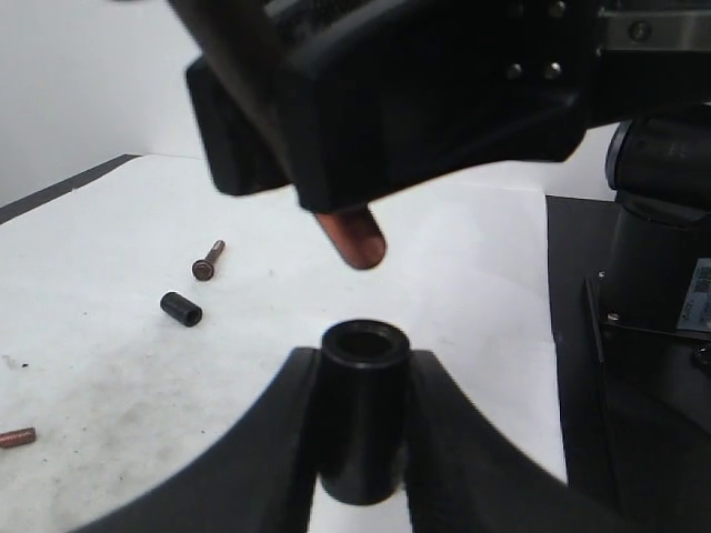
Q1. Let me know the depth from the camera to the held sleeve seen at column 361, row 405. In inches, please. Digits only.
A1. 4.1

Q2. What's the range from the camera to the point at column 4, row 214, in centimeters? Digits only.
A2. 63.9

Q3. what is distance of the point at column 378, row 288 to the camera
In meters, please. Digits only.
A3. 0.484

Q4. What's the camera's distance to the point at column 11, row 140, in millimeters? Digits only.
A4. 893

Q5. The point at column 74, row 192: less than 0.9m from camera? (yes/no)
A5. yes

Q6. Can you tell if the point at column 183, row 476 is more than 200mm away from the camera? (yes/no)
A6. no

